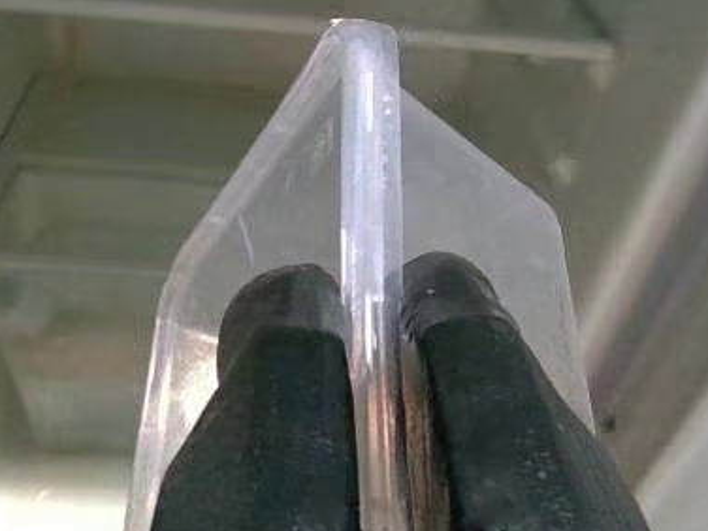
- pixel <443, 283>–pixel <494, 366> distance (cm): 2
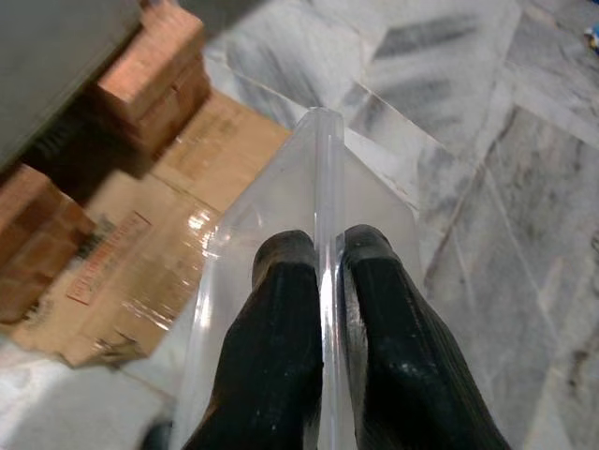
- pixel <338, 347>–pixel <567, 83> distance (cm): 130
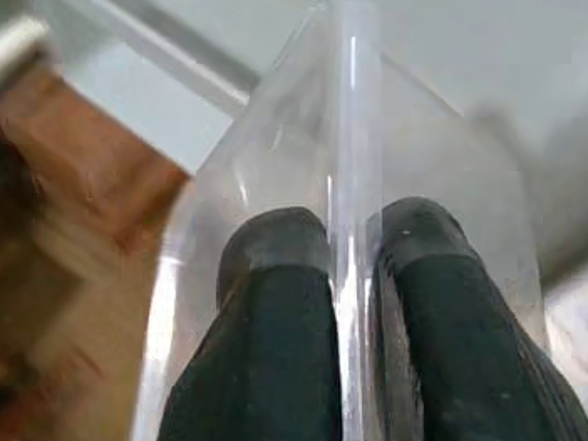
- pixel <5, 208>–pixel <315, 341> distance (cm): 81
